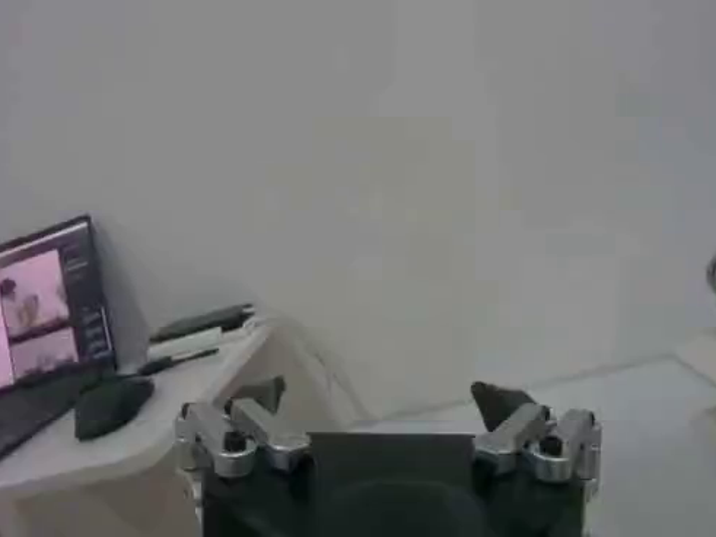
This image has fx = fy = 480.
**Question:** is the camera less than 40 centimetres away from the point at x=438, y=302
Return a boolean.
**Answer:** false

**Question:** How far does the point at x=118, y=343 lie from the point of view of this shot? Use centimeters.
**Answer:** 82.6 centimetres

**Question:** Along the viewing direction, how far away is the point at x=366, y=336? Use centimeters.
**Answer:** 74.7 centimetres

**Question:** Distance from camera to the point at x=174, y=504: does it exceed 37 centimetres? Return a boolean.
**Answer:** true

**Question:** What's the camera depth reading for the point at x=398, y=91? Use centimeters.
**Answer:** 65.5 centimetres

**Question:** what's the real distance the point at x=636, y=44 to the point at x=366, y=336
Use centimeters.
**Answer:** 52.6 centimetres

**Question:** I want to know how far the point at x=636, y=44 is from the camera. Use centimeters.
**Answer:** 58.6 centimetres

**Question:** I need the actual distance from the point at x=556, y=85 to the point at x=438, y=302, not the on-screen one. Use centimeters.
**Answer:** 33.1 centimetres

